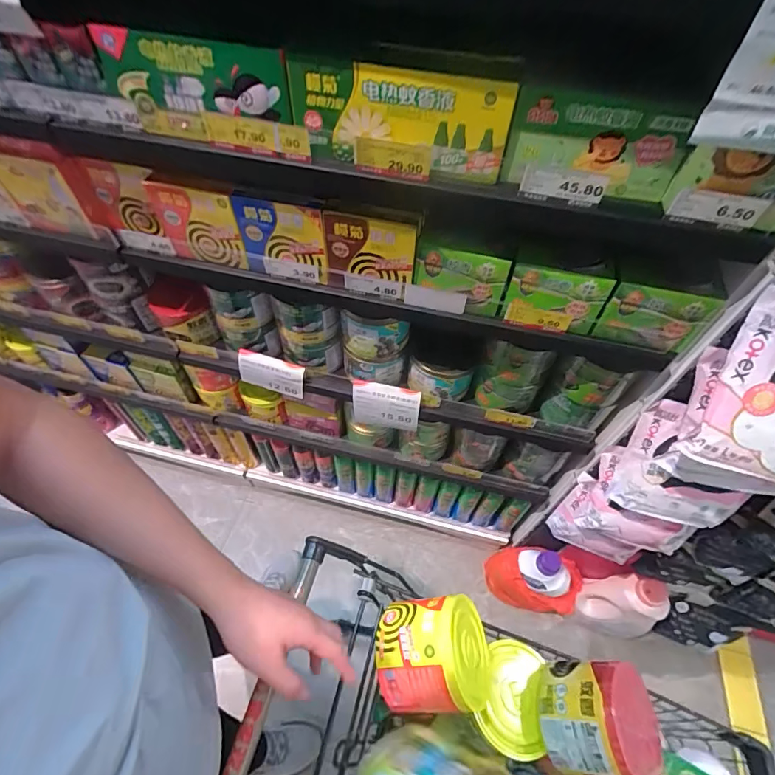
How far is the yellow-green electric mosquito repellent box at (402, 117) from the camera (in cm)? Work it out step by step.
Opposite edges: (290, 103), (508, 135)
Physical size ≈ 25.0 cm
Apparent size = √((508 - 290)² + (135 - 103)²) = 220 px
Focal length ≈ 430 px
Depth = focal length × physical size / apparent size = 430 × 25.0 / 220 = 48.9 cm
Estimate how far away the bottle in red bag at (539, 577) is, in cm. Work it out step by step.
Opposite edges: (483, 565), (581, 590)
Physical size ≈ 30.9 cm
Apparent size = √((581 - 483)² + (590 - 565)²) = 101 px
Depth = focal length × physical size / apparent size = 430 × 30.9 / 101 = 131.6 cm
